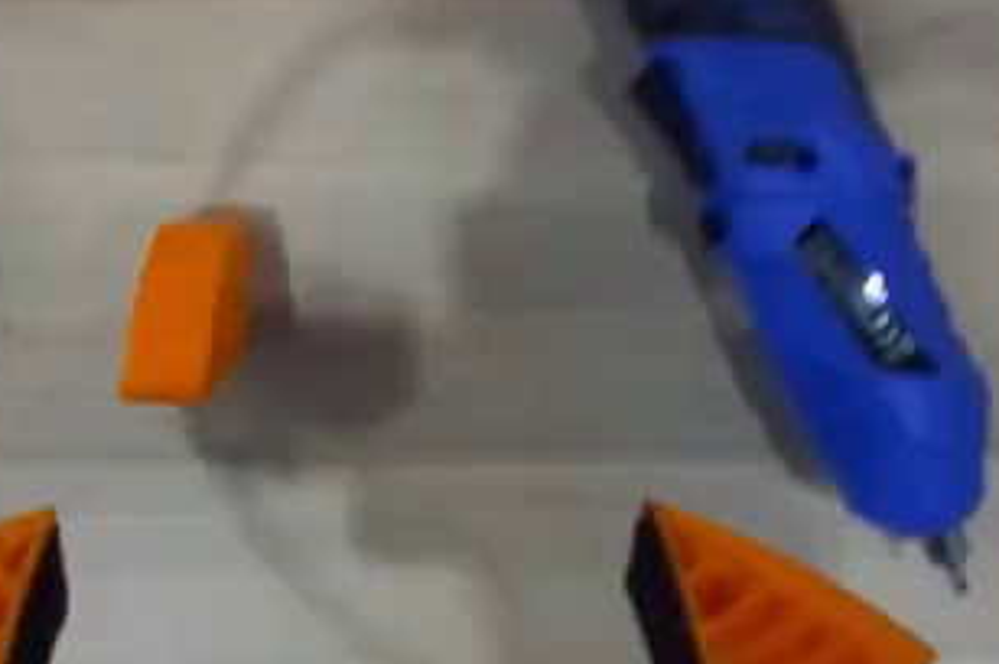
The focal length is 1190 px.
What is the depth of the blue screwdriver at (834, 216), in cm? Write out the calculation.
Actual span ≈ 5.3 cm
Opposite edges: (733, 268), (916, 175)
Span in pixels = √((916 - 733)² + (268 - 175)²) = 205 px
Depth = focal length · actual span / span in pixels = 1190 · 5.3 / 205 = 30.8 cm
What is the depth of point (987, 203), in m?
0.34
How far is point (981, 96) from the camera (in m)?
0.33
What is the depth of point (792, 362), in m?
0.32
